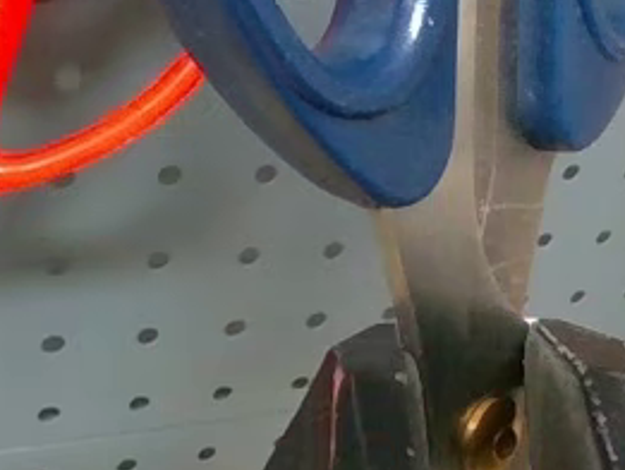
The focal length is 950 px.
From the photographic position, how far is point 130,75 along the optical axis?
0.675 ft

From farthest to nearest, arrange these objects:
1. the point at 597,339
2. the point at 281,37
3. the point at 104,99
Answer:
1. the point at 104,99
2. the point at 597,339
3. the point at 281,37

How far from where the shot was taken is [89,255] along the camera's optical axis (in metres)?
0.230

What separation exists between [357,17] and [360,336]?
0.118 feet

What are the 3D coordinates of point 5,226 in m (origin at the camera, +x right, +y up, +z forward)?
(-0.068, 0.002, 0.218)

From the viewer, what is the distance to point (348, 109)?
71 mm

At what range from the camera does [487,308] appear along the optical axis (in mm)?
101

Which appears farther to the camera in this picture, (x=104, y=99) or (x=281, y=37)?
(x=104, y=99)

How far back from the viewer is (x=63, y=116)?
206mm

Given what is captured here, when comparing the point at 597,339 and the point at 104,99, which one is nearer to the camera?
the point at 597,339

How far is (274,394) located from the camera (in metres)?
0.281

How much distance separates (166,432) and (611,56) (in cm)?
20.8

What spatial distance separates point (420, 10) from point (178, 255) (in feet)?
0.551

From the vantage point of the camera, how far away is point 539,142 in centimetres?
9.7

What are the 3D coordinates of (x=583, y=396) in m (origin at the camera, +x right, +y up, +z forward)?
(0.024, -0.014, 0.083)

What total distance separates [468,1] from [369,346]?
3.5 centimetres

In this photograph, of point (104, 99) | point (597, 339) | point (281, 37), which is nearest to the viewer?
point (281, 37)

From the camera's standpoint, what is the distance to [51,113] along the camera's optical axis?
0.205 m

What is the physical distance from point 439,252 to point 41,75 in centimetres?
13.0

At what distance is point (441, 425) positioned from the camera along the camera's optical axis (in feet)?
0.333

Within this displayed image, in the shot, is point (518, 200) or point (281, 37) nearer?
point (281, 37)

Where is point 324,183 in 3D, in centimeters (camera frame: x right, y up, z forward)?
(0.1, 0.4, 7.8)
